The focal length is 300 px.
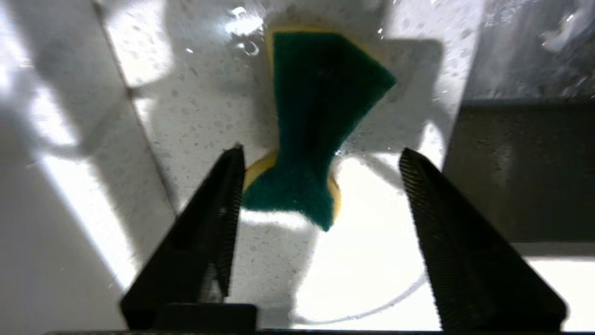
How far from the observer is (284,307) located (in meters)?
0.25

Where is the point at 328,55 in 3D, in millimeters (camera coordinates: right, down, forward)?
(11, -42, 109)

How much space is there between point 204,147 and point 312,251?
98 mm

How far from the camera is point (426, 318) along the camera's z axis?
0.25 m

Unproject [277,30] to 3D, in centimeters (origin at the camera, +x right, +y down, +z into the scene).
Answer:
(-0.8, -5.7, 12.2)

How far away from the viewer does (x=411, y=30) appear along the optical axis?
0.12m

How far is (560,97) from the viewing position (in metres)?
0.35

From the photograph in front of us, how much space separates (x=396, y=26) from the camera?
0.12 m

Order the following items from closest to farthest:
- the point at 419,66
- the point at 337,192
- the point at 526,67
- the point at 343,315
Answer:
the point at 419,66
the point at 337,192
the point at 343,315
the point at 526,67

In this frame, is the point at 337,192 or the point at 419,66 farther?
the point at 337,192

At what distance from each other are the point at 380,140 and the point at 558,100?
0.34 metres

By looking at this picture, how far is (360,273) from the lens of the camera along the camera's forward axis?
0.701 feet

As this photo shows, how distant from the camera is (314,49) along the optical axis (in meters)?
0.11

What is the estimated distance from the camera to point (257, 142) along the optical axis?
0.15 meters

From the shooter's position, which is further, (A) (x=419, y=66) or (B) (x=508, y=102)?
(B) (x=508, y=102)

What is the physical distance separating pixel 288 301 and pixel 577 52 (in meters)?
0.40

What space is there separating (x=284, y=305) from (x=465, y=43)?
217 mm

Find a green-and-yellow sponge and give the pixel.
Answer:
(316,116)
